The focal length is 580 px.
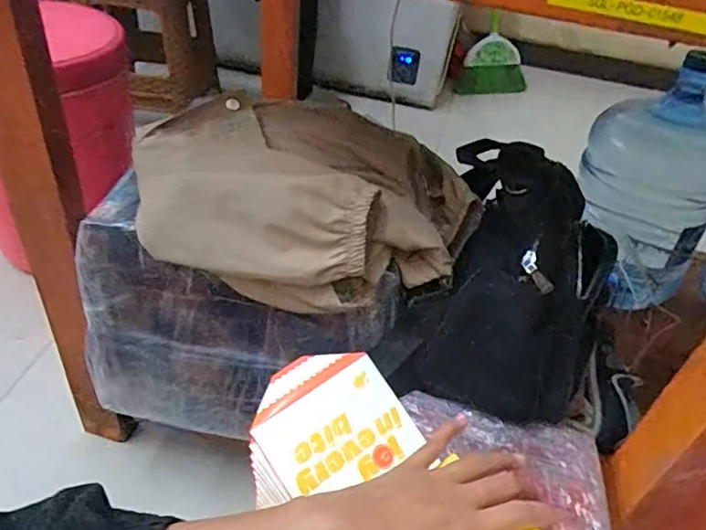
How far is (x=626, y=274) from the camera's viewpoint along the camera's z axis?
1.061 m

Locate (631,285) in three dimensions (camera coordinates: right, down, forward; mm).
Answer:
(519, 38, 1076)

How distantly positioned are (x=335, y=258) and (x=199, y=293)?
0.184m

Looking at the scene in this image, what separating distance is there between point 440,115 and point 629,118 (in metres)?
1.129

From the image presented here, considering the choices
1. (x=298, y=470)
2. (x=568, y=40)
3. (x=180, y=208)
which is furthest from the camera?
(x=568, y=40)

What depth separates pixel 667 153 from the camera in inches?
41.82

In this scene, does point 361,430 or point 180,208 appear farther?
point 180,208

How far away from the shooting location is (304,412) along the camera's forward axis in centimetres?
42.4

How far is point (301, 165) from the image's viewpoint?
23.83 inches

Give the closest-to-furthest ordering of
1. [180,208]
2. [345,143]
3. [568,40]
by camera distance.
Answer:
[180,208]
[345,143]
[568,40]

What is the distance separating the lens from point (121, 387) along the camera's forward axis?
0.776 m

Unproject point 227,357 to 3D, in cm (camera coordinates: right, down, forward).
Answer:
(-15.5, 11.5, 71.7)

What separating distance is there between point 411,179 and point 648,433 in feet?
1.205

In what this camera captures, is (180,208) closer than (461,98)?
Yes

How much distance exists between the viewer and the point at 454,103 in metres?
2.178

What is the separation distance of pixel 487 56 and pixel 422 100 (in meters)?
0.305

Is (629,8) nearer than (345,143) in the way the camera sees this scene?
Yes

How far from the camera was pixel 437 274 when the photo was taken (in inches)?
24.82

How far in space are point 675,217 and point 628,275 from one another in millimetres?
131

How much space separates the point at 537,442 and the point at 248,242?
36.8cm

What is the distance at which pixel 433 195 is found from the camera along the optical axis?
694 millimetres

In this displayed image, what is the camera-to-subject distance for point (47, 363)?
3.528 feet

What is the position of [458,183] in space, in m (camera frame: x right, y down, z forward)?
(0.124, -0.096, 0.678)
